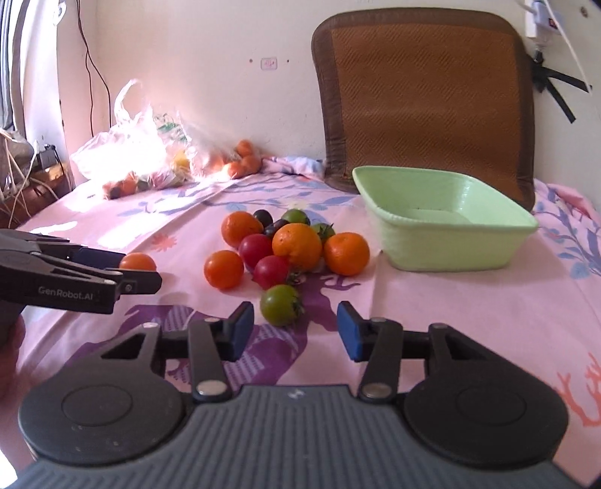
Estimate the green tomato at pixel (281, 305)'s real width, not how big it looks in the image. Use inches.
1.0 in.
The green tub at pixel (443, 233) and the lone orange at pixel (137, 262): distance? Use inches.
9.5 in.
